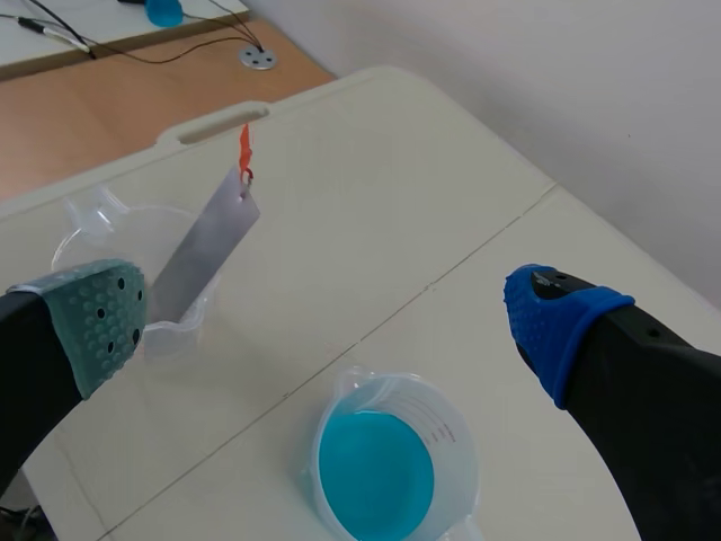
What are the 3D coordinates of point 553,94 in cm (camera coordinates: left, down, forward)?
(-25.5, -23.8, 59.9)

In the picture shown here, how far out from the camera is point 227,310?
347 millimetres

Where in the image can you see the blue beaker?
(377, 467)

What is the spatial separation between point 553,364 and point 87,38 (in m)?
0.985

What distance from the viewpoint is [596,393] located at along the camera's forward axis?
3.32 inches

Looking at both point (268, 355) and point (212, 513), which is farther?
point (268, 355)

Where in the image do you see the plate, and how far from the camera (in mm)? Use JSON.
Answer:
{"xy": [208, 254], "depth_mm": 269}

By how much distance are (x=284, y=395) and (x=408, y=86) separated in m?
0.411

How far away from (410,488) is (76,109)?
2.518ft

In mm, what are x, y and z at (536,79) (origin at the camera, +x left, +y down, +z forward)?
(-234, -261, 606)

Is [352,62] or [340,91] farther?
[352,62]

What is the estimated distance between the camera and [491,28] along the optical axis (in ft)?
2.019

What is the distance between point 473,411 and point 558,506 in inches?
3.37

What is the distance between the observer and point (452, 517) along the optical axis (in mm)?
234

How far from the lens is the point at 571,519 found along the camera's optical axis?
30.9 cm

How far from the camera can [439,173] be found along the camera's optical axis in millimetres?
479

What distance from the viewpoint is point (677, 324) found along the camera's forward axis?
42.8cm

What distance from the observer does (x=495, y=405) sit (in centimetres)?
34.6

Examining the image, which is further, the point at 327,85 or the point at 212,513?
the point at 327,85
